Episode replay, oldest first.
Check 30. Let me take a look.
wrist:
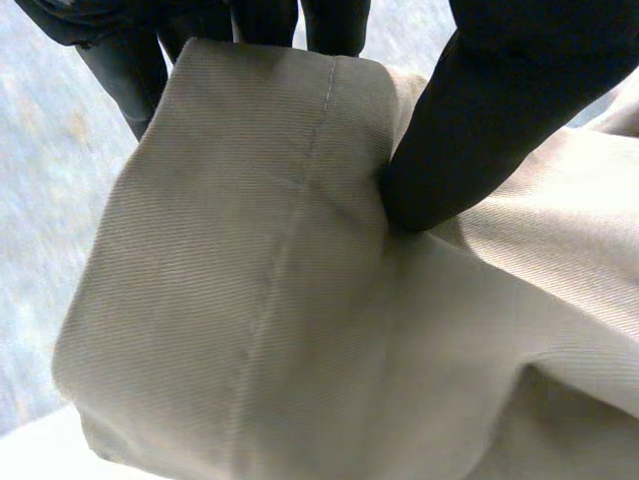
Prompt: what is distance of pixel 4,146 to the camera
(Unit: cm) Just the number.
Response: 57.6

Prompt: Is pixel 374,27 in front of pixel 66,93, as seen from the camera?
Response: no

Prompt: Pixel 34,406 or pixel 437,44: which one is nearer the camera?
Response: pixel 34,406

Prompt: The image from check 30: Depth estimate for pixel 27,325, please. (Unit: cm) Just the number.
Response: 60.4

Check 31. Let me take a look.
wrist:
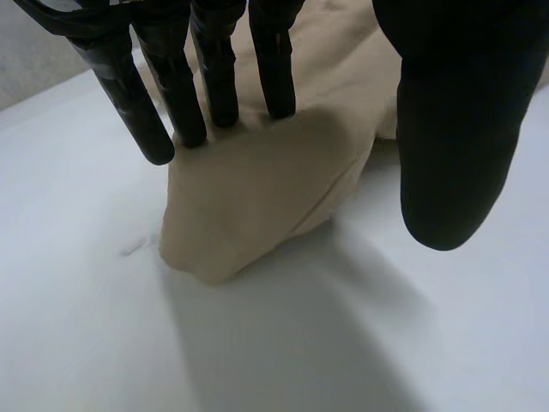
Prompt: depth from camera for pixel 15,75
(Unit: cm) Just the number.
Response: 59.4

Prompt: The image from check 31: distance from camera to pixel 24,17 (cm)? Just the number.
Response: 56.0

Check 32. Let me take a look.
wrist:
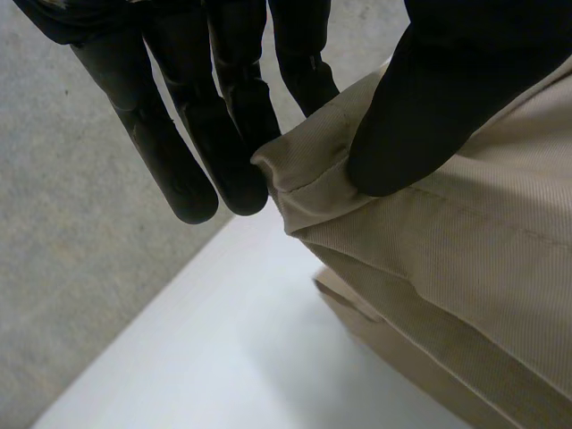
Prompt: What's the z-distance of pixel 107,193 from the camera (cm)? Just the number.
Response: 58.6

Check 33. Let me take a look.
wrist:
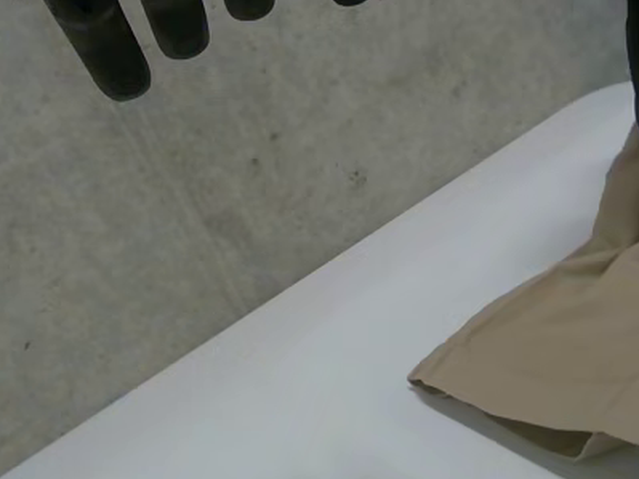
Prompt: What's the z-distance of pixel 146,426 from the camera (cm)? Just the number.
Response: 59.8

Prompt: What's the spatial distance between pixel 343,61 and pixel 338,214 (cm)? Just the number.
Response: 19.4

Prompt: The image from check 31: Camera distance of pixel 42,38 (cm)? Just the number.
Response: 58.3

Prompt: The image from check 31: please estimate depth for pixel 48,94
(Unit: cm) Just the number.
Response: 59.6

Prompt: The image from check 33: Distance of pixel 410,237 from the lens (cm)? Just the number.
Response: 72.7

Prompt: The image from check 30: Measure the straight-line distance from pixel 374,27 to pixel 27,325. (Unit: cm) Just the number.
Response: 79.3

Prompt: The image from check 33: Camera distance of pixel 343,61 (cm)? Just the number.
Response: 80.2

